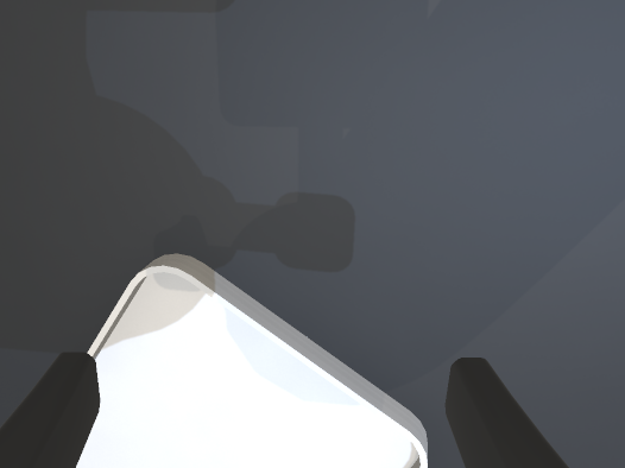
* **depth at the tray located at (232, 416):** 24.2 centimeters
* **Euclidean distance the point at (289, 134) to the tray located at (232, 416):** 12.1 centimeters
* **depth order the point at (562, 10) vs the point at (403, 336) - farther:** the point at (403, 336)
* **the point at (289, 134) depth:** 20.2 centimeters
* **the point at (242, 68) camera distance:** 19.7 centimeters
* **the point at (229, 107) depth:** 20.2 centimeters
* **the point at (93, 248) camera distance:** 23.1 centimeters
